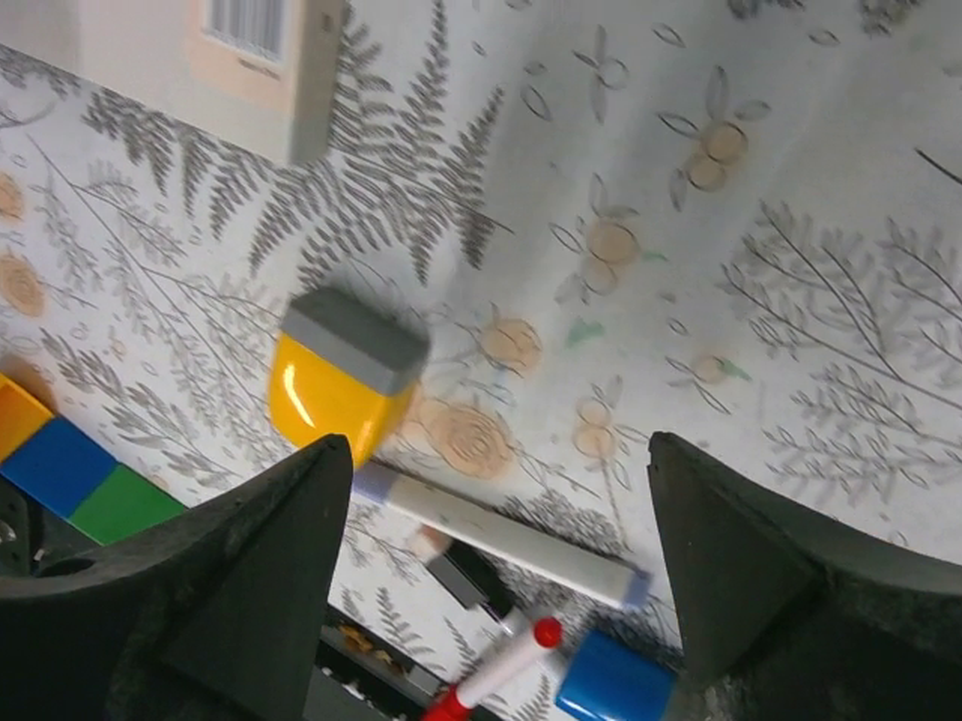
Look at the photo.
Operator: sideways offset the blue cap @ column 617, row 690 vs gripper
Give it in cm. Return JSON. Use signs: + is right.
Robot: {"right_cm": 3.7}
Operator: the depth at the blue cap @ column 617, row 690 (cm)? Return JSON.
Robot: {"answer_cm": 20.4}
